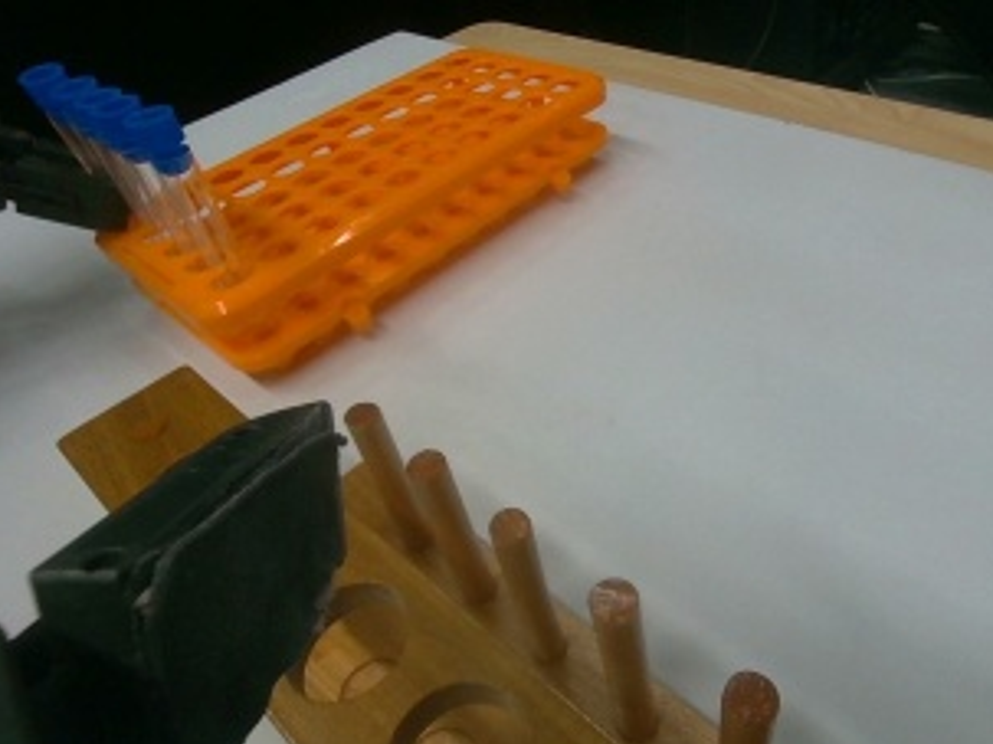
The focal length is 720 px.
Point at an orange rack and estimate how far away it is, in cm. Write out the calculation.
Location: (381, 185)
Opposite edges: (165, 309), (602, 91)
Apparent span = √((602 − 165)² + (309 − 91)²) = 488 px
True span ≈ 23.7 cm
Depth = focal length × true span / apparent span = 720 × 23.7 / 488 = 35.0 cm
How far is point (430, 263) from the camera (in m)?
0.36
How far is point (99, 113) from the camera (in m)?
0.25
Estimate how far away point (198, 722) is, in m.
0.06
